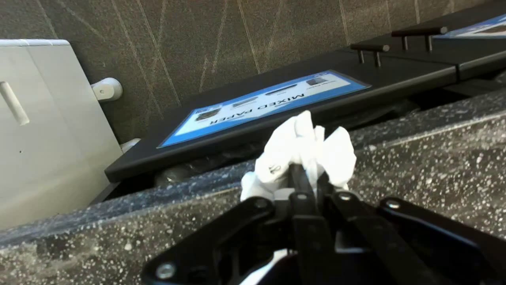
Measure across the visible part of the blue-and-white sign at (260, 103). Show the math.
True size ~ 28.2 cm
Endpoints: (176, 129), (348, 78)
Size in pixels = sqrt((348 - 176)**2 + (129 - 78)**2) = 179 px
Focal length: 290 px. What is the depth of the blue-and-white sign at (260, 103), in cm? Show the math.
Distance from the camera = focal length * true size / size in pixels = 290 * 28.2 / 179 = 45.7 cm
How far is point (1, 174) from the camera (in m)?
0.60
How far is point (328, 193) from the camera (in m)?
0.14
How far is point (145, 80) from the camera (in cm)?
102.0
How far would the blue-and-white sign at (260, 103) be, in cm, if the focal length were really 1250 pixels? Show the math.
Distance from the camera = focal length * true size / size in pixels = 1250 * 28.2 / 179 = 196.9 cm
